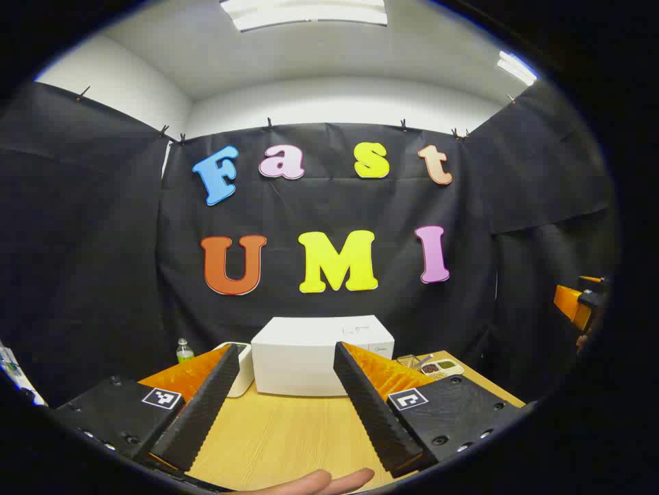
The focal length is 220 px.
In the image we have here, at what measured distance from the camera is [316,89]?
1307 mm

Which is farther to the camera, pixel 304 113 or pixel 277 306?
pixel 304 113

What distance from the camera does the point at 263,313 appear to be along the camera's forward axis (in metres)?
0.86

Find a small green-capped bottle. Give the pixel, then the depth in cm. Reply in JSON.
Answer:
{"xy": [185, 350], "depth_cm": 50.3}

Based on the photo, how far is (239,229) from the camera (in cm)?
90.2

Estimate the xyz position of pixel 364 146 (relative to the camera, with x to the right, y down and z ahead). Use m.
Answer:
(0.203, -0.587, 1.025)

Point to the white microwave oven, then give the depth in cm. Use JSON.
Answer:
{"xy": [318, 361], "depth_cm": 50.9}

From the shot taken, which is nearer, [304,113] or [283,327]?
[283,327]

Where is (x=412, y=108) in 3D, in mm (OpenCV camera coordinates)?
(655, -1115, 1196)

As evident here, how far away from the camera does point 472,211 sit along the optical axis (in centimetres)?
94.9

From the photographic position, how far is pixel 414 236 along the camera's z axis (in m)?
0.95

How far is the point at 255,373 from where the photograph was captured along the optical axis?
50.2 centimetres

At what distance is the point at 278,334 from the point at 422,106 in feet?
6.00

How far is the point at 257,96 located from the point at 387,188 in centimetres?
145.8

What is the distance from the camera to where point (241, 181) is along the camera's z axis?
0.93 m

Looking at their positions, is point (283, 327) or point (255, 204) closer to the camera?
point (283, 327)

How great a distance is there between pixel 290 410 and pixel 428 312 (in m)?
0.73

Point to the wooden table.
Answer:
[282, 433]

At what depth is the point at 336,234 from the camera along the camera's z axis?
945 millimetres

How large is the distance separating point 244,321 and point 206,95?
233.7 centimetres
